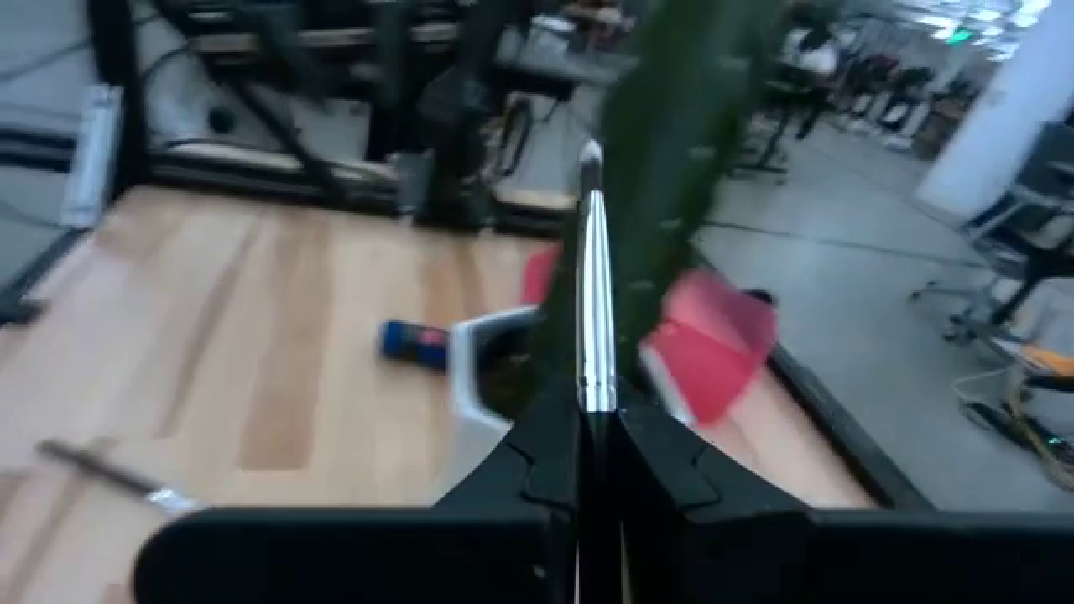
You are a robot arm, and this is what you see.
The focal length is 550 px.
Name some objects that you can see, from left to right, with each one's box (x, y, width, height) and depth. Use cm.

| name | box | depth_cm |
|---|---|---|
| black brush | [37, 440, 164, 73] | 34.1 |
| blue marker | [381, 320, 67, 51] | 48.4 |
| white pot | [436, 305, 257, 193] | 27.3 |
| red cloth | [522, 247, 253, 177] | 67.2 |
| green cactus | [529, 0, 255, 383] | 22.1 |
| black office chair | [733, 62, 96, 123] | 482.6 |
| black office chair | [911, 188, 163, 156] | 304.1 |

